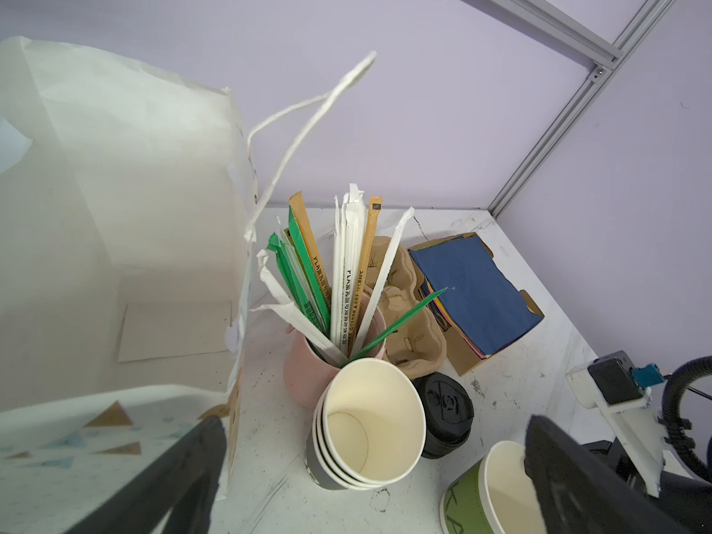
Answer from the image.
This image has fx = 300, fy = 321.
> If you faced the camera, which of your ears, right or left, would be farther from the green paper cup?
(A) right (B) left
A
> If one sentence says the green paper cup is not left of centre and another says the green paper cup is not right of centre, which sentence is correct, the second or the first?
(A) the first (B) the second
A
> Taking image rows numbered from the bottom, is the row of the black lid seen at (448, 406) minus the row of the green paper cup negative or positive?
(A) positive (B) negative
A
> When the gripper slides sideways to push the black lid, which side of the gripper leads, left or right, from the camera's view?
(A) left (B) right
B
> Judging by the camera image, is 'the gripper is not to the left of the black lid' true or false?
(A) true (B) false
B
